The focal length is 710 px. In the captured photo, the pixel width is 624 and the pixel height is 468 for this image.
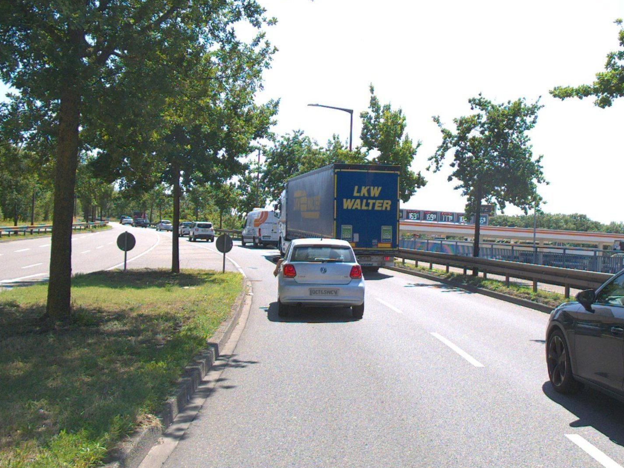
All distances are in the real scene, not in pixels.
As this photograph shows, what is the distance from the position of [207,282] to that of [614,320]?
15.5 metres

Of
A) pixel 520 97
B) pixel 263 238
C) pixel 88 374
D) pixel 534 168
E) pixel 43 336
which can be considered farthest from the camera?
pixel 263 238

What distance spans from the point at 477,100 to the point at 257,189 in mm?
45181

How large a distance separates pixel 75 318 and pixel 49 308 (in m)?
2.60

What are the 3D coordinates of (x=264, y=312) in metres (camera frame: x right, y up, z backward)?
(-0.95, -1.48, -14.13)

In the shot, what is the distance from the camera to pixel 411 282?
76.5 ft

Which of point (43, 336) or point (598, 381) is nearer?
point (598, 381)

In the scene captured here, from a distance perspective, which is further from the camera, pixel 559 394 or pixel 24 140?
pixel 24 140

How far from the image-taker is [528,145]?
78.0 ft

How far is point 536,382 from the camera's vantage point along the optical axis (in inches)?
299

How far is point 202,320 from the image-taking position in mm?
11204

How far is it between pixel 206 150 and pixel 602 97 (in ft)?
40.2

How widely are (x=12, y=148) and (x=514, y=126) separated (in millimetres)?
16272

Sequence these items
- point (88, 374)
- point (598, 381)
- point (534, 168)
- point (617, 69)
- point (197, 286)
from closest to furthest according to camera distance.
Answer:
point (598, 381) → point (88, 374) → point (617, 69) → point (197, 286) → point (534, 168)

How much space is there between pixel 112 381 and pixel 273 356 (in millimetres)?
2844

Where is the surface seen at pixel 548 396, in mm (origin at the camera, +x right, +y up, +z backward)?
(2365, -1551, -6949)

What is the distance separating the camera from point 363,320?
513 inches

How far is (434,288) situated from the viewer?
2055 centimetres

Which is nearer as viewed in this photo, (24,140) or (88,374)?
(88,374)

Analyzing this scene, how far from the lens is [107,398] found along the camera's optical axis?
5.90 meters

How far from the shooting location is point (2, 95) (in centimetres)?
1263

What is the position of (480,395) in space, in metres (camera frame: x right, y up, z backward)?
(1.63, -1.49, -6.77)

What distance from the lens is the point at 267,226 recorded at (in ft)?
167
